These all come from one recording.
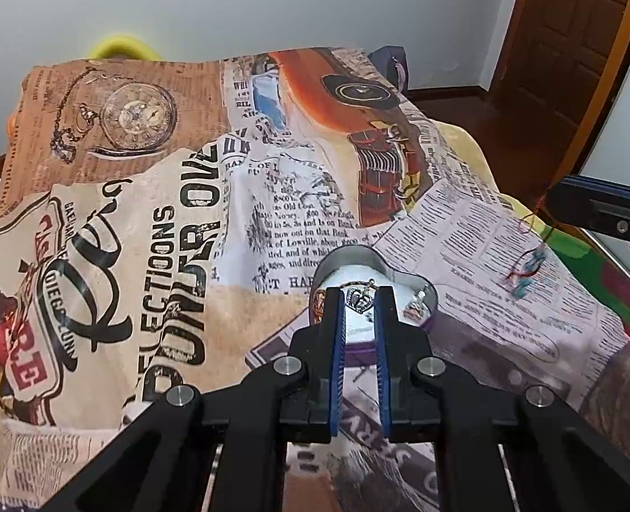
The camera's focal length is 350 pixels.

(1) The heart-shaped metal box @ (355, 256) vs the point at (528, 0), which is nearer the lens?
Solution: the heart-shaped metal box @ (355, 256)
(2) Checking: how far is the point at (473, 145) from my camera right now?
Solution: 22.3 in
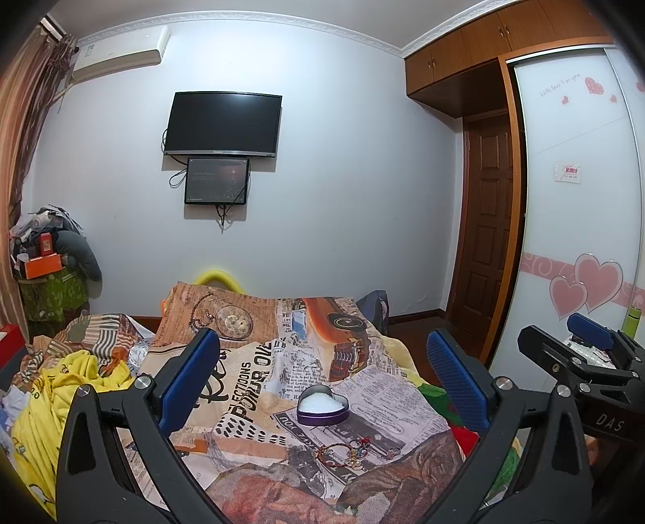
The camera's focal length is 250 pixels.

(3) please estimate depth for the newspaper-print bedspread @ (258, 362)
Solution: 21.7 in
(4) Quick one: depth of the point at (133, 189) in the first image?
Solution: 12.8 in
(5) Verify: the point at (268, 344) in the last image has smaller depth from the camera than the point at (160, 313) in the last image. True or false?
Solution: true
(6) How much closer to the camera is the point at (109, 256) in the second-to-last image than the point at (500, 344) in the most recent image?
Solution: 31.4 in
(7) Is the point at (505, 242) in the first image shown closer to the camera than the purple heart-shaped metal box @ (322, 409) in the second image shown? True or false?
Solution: true
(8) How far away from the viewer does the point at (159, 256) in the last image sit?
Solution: 54.2 in
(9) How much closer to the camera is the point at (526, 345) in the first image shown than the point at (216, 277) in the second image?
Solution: 50.0 in
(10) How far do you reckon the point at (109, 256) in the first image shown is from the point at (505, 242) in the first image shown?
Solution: 15.9 in
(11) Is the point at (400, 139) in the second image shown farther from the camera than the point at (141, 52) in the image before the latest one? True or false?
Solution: true
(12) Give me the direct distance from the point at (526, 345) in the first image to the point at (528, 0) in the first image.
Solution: 83.0 in
